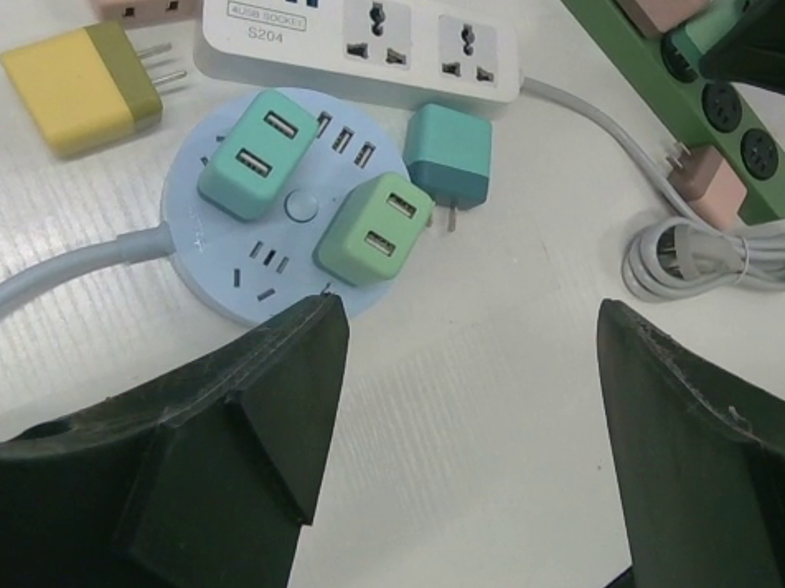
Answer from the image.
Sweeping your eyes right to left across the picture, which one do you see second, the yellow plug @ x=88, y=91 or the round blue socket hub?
The yellow plug
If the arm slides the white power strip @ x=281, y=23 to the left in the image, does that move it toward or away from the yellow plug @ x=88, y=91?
Toward
